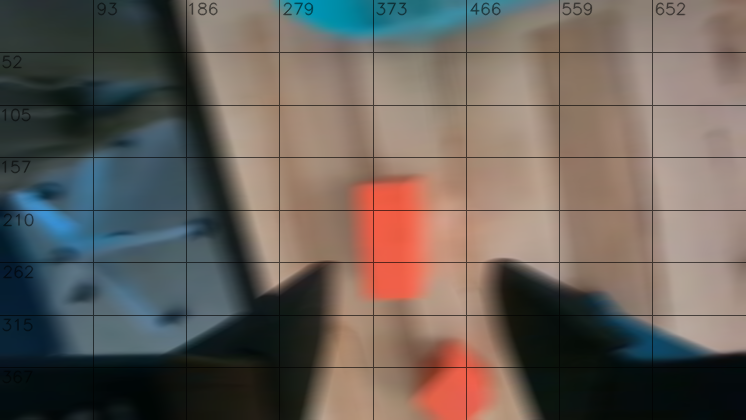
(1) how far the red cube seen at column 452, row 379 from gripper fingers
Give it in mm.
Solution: Looks like 119 millimetres.
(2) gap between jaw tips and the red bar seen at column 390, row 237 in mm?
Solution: That's about 71 millimetres.
